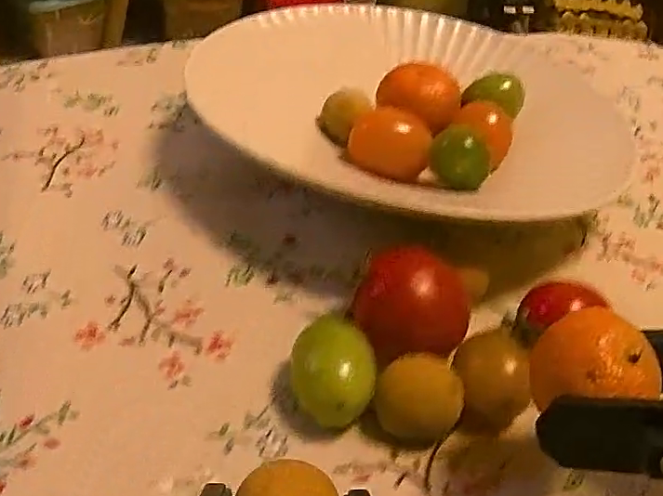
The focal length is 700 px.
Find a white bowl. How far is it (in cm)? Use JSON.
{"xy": [270, 119], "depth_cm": 29.8}
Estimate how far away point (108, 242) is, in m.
0.27
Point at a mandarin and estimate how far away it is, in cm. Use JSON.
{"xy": [595, 353], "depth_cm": 15.9}
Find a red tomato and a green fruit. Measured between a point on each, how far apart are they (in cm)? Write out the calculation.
Red tomato: pixel (411, 302), depth ≈ 21.7 cm
Green fruit: pixel (332, 370), depth ≈ 20.5 cm
Offset across the image ≈ 3.3 cm
Depth offset = 21.7 - 20.5 = 1.2 cm
Distance = √(offset across the image² + depth offset²) = √(3.3² + 1.2²) = 3.5 cm
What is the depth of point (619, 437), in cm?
14.3
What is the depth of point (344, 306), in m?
0.25
